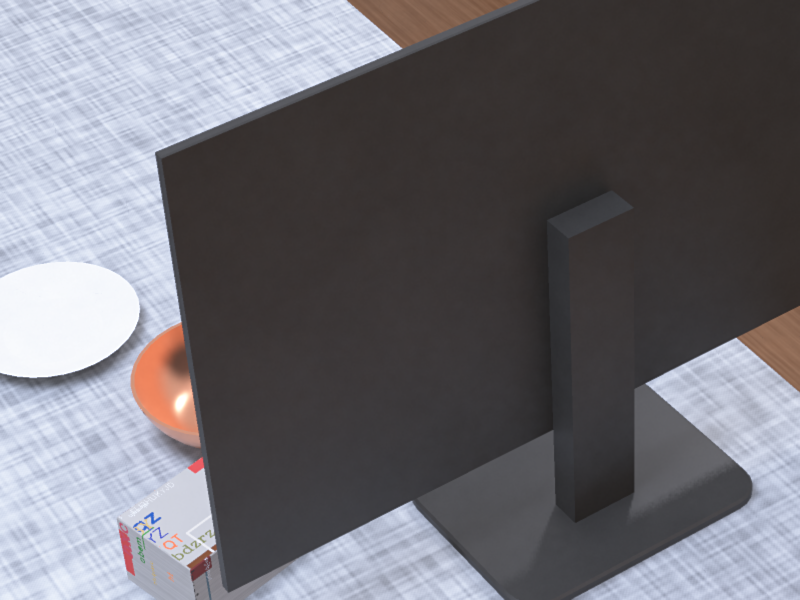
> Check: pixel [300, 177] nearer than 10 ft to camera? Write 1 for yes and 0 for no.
1
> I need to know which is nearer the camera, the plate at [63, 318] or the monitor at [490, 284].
the monitor
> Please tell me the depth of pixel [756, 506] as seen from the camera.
6.0 ft
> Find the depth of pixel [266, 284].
5.1 ft
